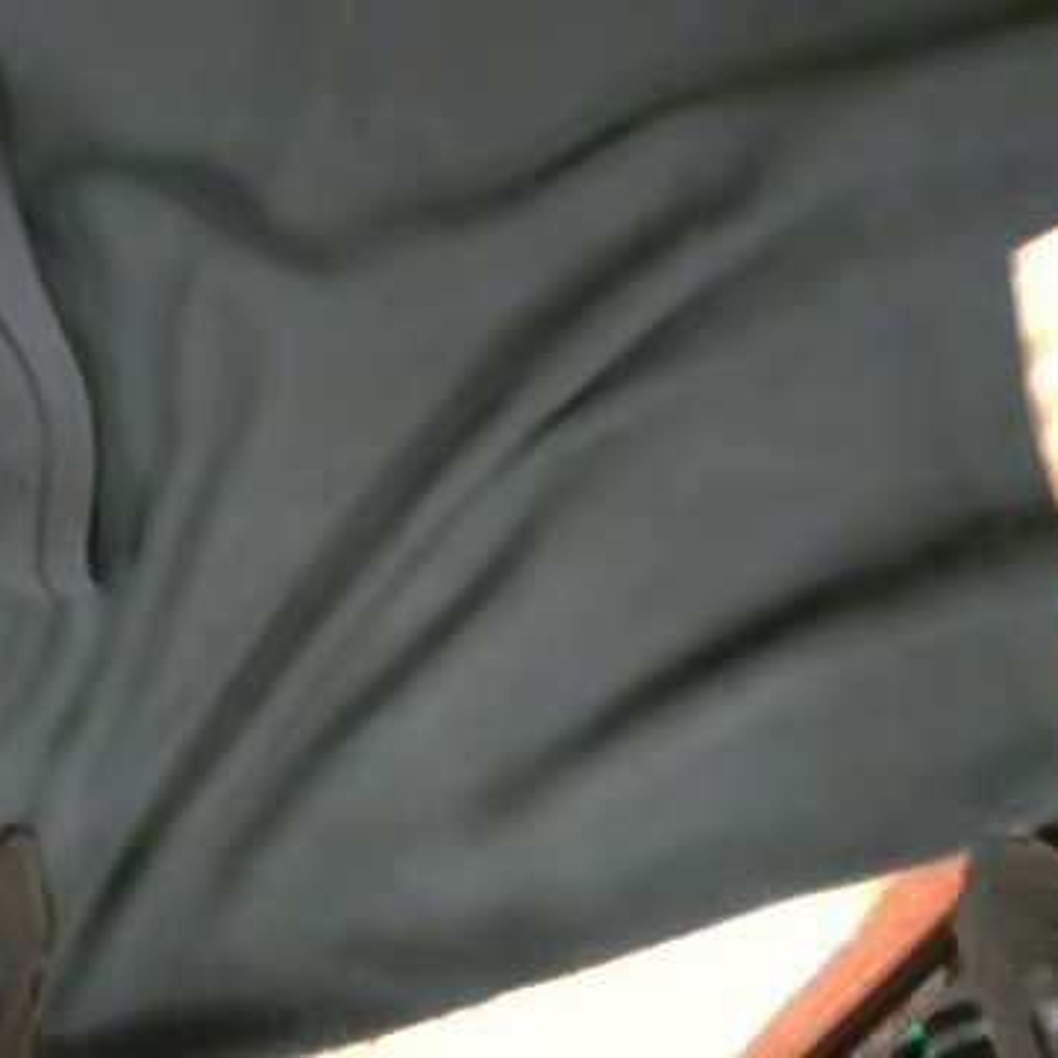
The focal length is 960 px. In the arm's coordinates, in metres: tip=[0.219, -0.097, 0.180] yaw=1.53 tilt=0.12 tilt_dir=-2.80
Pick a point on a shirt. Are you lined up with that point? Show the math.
Shirt: pixel (474, 442)
Going straight down, the gripper lands at: (559, 442)
Error right in the picture ~ -0.024 m
Error up in the picture ~ 0.000 m
Picture right, in the arm's axes = (cos(yaw), sin(yaw)) = (cos(1.53), sin(1.53)) = (0.041, 0.999)
Picture up, in the arm's axes = (-sin(yaw), cos(yaw)) = (-0.999, 0.041)
Move = error right * picture right + error up * picture up = -0.024 * (0.041, 0.999) + 0.000 * (-0.999, 0.041) = (-0.001, -0.024) m
New position = tip + move = (0.219, -0.097) + (-0.001, -0.024) = (0.218, -0.121) m
Distance to move = sqrt((-0.001)**2 + (-0.024)**2) = 0.024 m
Lined up (within 0.02 m)? 0.024 >= 0.02, so no
